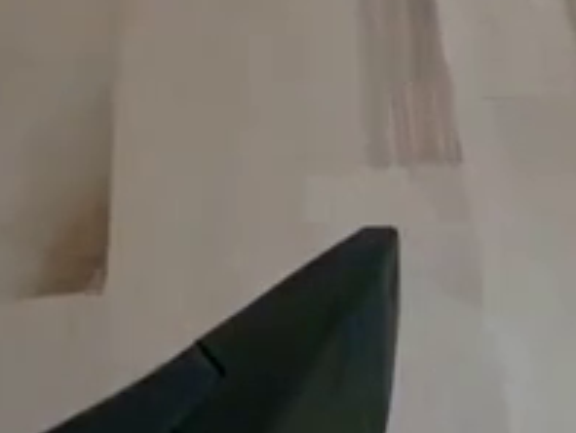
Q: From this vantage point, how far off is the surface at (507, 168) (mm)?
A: 273 mm
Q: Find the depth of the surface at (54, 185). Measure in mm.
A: 263 mm
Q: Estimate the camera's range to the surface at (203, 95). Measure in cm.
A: 27.6 cm
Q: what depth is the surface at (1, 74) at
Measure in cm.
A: 27.5 cm
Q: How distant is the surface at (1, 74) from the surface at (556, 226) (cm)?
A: 15.9 cm
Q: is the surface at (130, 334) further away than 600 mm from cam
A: no
